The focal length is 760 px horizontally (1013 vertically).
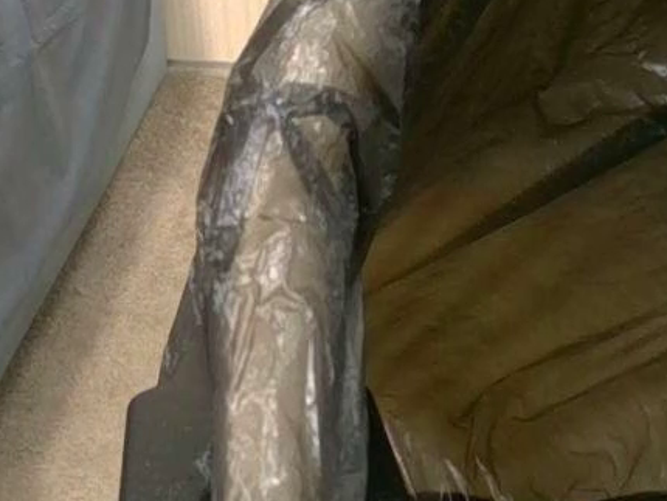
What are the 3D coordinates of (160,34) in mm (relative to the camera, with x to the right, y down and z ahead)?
(-241, -226, 1050)

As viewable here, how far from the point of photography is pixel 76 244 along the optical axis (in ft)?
2.76

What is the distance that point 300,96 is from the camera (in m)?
0.13

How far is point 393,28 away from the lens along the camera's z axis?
5.71 inches

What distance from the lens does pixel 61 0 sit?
0.66 meters

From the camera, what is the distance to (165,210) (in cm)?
88.2

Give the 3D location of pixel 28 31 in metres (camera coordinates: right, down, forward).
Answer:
(-0.248, -0.136, 0.597)

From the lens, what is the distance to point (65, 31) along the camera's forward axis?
0.66m

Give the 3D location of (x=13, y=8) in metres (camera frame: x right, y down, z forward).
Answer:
(-0.254, -0.146, 0.579)

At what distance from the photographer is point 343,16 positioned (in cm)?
14.3

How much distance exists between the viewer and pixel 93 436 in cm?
66.3

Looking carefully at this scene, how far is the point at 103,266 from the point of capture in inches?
32.25
